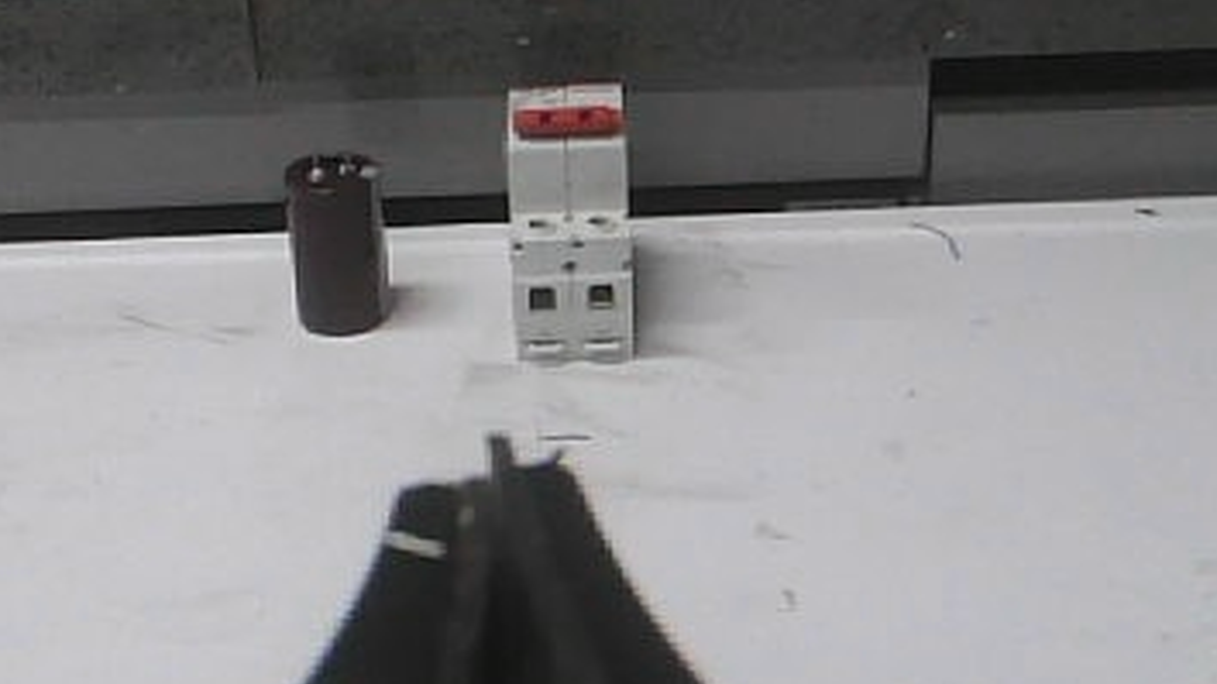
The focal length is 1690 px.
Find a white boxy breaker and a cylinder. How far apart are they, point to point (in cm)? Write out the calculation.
White boxy breaker: at (562, 128), depth ~ 49.6 cm
Cylinder: at (342, 266), depth ~ 52.2 cm
Difference across the image ~ 7.9 cm
Depth difference = 52.2 - 49.6 = 2.6 cm
Straight-line distance = sqrt(difference across the image**2 + depth difference**2) = sqrt(7.9**2 + 2.6**2) = 8.3 cm
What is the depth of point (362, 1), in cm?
56.9
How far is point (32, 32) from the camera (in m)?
0.58
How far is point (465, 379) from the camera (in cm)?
50.4
